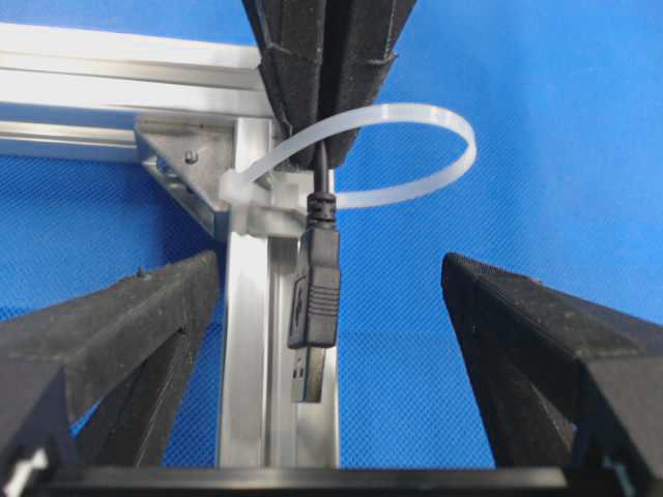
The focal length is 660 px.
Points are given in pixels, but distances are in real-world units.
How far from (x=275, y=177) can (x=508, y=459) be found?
96 mm

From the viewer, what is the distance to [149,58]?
0.200m

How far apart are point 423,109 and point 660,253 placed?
134 millimetres

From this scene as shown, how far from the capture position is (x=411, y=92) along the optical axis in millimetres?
247

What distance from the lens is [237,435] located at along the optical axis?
16.2cm

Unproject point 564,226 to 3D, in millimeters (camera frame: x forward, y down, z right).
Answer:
(230, -6, 85)

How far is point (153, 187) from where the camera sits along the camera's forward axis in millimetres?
212

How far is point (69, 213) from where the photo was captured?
0.203 metres

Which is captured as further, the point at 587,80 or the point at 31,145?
the point at 587,80

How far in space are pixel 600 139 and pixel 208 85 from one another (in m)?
0.150

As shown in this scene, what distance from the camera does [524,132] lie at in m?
0.247

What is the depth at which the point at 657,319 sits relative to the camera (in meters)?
0.219

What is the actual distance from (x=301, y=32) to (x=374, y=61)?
0.019 metres

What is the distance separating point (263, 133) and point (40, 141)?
69 mm

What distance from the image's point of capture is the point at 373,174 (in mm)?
227

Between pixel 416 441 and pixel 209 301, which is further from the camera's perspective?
pixel 416 441

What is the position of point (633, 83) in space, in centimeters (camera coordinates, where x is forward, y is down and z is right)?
(26.8, -6.6, 12.8)

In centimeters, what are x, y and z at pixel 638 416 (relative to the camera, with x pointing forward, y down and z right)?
(7.3, 1.9, 3.6)

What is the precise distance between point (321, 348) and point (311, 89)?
2.34 inches

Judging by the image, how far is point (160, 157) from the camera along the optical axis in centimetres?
19.5

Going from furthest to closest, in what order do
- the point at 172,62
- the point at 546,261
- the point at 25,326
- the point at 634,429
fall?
the point at 546,261
the point at 172,62
the point at 25,326
the point at 634,429

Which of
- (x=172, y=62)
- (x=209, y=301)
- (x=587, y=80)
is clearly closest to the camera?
(x=209, y=301)

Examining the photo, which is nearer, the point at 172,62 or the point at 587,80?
the point at 172,62
